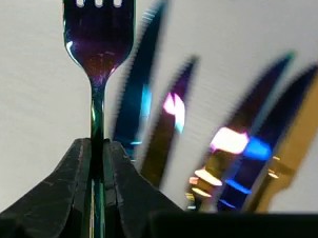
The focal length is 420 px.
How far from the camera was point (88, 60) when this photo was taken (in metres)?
0.134

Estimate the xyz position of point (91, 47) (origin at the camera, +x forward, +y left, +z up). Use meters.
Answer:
(0.135, 0.022, 0.024)

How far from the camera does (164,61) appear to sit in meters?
0.265

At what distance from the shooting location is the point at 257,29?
27.1 centimetres

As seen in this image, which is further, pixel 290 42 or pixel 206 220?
pixel 290 42

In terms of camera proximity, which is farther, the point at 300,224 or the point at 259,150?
the point at 259,150

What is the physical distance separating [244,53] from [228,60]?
0.038ft

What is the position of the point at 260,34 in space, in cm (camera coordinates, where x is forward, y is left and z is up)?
(27.2, -6.4, 5.4)

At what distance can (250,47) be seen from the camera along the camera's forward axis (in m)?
0.272

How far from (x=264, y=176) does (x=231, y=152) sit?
0.028 m

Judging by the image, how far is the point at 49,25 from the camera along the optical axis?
0.818ft

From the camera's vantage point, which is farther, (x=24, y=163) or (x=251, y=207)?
(x=251, y=207)

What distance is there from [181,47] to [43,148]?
10.9 centimetres

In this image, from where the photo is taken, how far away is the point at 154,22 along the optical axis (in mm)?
260

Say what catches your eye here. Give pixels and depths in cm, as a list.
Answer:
- iridescent blue-purple fork (98, 30): 13.5 cm

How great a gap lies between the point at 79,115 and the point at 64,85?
0.069ft

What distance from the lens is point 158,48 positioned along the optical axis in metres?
0.263

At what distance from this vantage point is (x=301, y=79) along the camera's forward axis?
280 millimetres
